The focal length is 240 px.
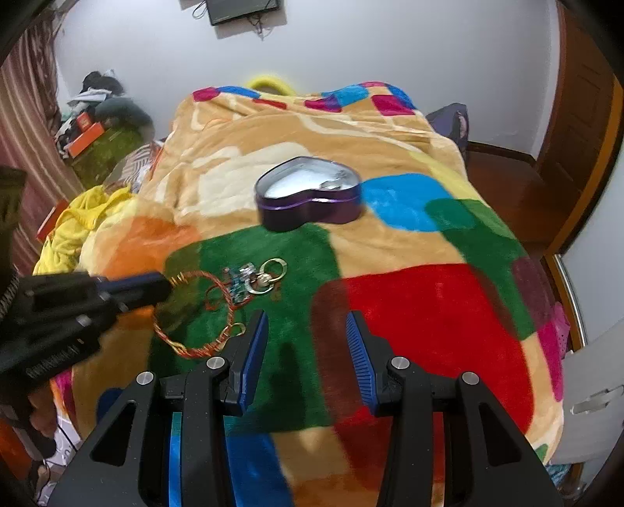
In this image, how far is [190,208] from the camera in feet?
0.886

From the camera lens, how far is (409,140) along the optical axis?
41.0 centimetres

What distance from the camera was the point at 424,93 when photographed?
42.18 inches

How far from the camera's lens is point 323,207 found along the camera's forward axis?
0.208 m

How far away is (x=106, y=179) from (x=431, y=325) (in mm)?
1433

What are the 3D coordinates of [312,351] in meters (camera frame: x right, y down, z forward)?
(0.006, 0.058, 0.142)

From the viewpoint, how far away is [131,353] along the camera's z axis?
0.445 ft

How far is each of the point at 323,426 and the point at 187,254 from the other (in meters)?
0.186

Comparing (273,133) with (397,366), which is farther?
(273,133)

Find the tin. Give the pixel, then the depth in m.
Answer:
(308,211), 0.210 m

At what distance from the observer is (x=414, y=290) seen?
0.154 meters

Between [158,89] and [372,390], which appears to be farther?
[158,89]

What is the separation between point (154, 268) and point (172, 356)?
0.085 meters

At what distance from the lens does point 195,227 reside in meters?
0.242

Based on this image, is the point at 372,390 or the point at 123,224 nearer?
the point at 372,390

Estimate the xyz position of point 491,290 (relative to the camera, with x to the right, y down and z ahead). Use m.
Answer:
(0.148, 0.025, 0.146)

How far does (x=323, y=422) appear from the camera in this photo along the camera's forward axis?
0.112 metres

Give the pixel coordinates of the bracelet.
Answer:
(229, 312)

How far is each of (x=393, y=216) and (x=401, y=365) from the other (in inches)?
6.58

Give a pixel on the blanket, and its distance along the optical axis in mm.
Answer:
[429, 312], 142 mm
